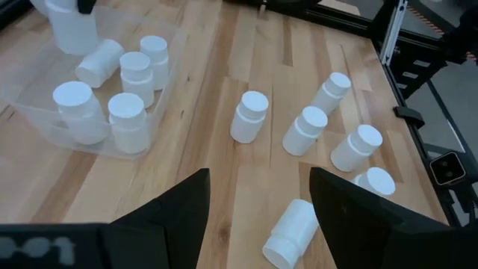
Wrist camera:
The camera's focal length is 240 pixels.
Looking at the gripper, you'd find the basket at x=45, y=128 off to the left in this shot.
Measured along the camera's axes, the move that sends the basket at x=45, y=128 to where the bin at x=109, y=148 is comes to 55 mm to the right, 23 mm down and 28 mm forward.
